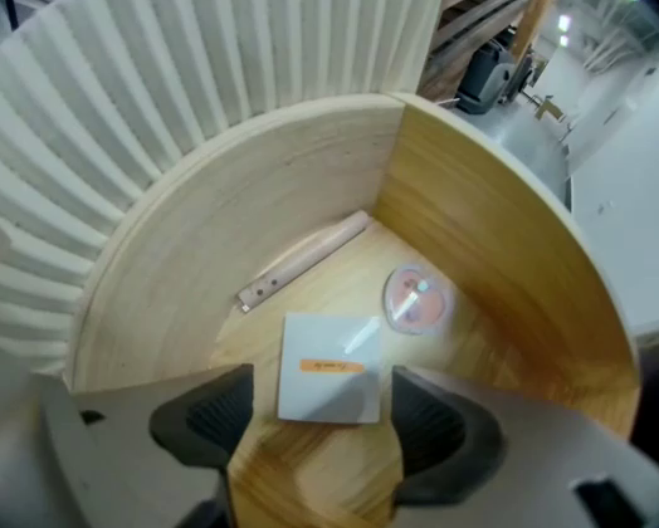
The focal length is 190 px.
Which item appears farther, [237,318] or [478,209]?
[237,318]

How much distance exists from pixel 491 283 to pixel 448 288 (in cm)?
3.6

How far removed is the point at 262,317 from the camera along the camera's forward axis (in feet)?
0.456

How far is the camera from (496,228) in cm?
9.6

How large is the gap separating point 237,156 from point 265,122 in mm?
21

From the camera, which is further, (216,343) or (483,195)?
(216,343)

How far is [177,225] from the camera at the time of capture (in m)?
0.069

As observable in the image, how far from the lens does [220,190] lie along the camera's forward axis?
0.078 m

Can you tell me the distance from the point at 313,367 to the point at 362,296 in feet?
0.215

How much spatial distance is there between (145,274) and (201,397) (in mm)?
56

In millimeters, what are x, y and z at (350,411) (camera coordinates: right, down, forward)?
(14, 96, 104)

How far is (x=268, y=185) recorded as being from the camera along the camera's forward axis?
0.096 m

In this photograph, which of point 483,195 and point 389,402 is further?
point 389,402

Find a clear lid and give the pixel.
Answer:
[414,299]

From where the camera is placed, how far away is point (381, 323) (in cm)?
14.0

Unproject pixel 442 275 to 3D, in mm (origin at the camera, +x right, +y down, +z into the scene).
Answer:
(101, 10, 156)

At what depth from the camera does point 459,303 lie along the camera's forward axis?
0.146m

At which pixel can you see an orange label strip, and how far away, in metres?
[327, 368], 0.117 metres

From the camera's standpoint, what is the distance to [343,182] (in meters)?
0.129
